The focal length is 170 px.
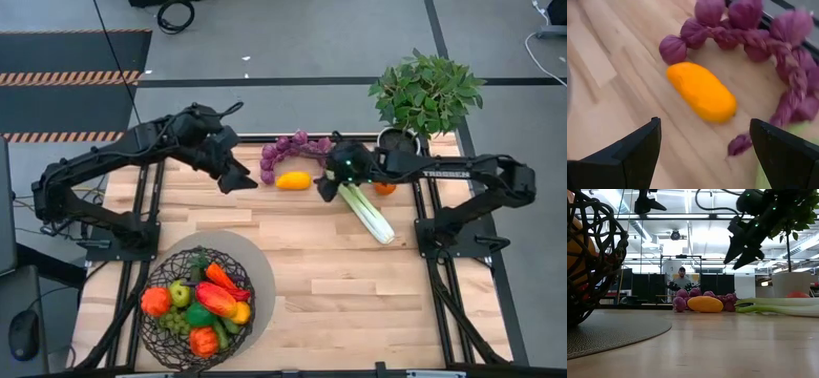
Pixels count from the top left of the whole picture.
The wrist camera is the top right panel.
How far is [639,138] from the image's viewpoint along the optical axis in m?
0.075

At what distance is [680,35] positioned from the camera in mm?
281

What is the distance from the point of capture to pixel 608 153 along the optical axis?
0.061 metres

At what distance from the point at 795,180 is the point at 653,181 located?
0.688ft

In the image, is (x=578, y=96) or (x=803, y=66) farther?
(x=578, y=96)

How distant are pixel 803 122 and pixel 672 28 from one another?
0.919 feet

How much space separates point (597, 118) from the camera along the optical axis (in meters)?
0.282

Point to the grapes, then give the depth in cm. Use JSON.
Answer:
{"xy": [762, 47], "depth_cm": 23.9}

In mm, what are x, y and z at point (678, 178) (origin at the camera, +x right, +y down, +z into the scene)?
(-20, 115, 231)

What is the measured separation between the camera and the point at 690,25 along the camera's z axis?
0.278 meters

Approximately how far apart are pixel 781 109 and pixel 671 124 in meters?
0.154

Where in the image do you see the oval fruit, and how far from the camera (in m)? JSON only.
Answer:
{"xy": [701, 92], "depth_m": 0.227}

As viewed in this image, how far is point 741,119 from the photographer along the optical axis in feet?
0.829

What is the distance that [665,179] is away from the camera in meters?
0.233

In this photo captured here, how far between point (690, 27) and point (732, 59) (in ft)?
0.295

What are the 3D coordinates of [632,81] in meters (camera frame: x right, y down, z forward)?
(-0.108, -0.024, 0.304)

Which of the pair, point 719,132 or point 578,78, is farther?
point 578,78

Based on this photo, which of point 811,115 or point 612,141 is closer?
point 811,115

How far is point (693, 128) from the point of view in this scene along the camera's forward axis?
10.08 inches
